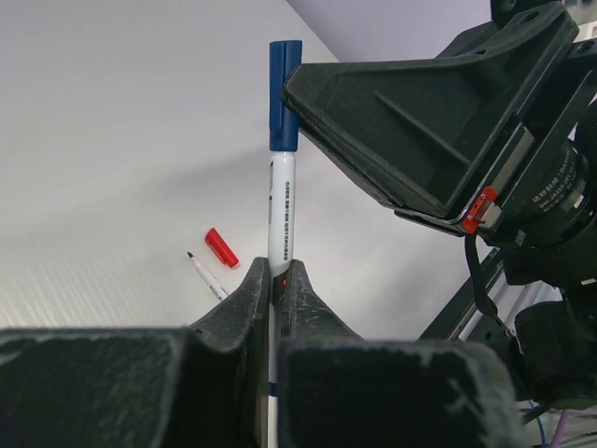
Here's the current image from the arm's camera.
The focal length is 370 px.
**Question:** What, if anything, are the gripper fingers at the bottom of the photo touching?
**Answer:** a white pen with a blue cap

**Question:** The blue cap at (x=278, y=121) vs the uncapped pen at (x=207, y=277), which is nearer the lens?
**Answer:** The blue cap.

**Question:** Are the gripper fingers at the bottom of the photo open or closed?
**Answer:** closed

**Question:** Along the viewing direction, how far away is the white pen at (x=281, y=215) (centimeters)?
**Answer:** About 13.8 cm.

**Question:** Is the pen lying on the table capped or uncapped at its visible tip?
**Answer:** uncapped

